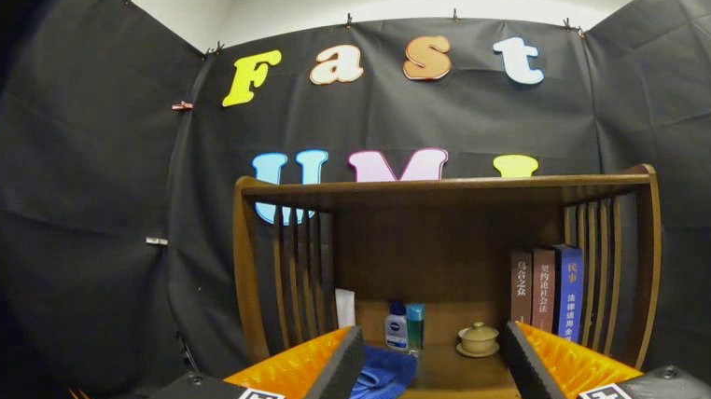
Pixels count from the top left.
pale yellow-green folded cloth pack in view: nope
pixel of the blue cloth: column 381, row 380
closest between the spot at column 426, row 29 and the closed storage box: not found
camera-to-spot at column 196, row 197 distance (meters): 1.265
saucer (x, y): column 478, row 352
